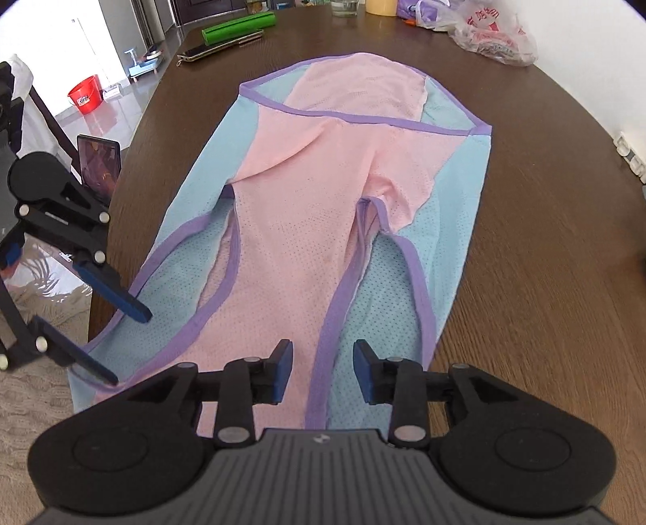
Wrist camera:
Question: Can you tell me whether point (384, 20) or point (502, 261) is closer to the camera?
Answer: point (502, 261)

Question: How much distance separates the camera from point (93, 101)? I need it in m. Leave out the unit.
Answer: 1.864

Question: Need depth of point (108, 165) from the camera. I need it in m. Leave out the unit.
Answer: 0.550

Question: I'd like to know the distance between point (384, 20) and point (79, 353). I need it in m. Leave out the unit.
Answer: 0.772

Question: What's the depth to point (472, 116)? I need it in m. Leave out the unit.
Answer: 0.291

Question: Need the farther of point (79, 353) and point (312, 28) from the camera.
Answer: point (312, 28)

